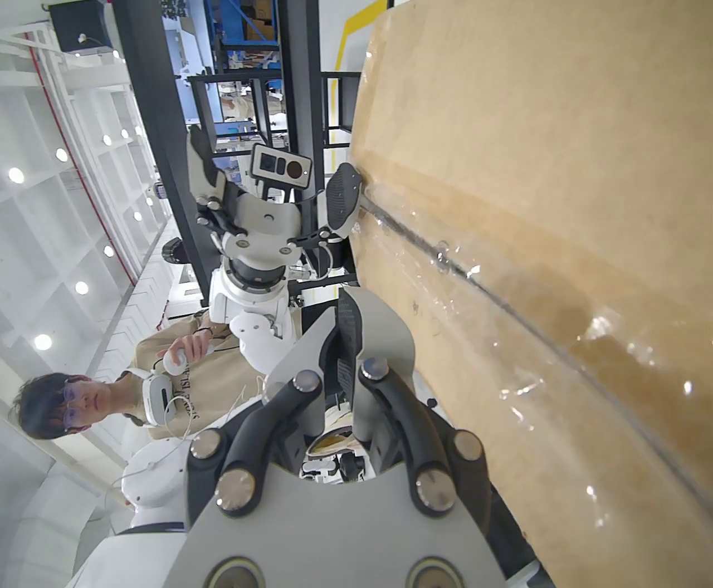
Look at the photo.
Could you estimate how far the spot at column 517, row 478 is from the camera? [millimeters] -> Somewhere near 141 millimeters.
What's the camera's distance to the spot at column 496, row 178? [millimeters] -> That's 114 millimeters.
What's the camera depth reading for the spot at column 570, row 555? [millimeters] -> Roughly 115 millimeters.
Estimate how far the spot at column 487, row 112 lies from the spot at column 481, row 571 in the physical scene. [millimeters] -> Estimated: 153 millimeters.
